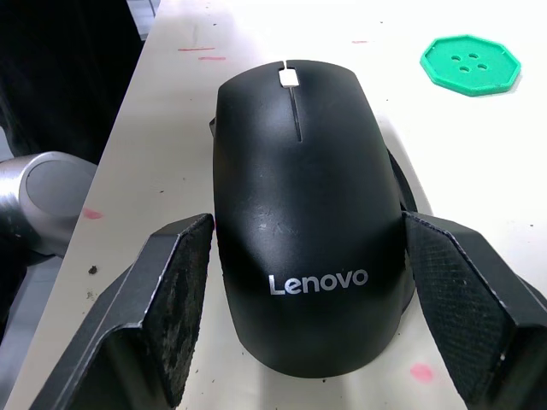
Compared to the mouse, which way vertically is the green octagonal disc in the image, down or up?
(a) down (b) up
(b)
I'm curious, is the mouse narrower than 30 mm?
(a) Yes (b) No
(b)
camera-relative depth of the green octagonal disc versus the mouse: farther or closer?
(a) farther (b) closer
(a)
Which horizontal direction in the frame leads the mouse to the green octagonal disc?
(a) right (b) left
(a)
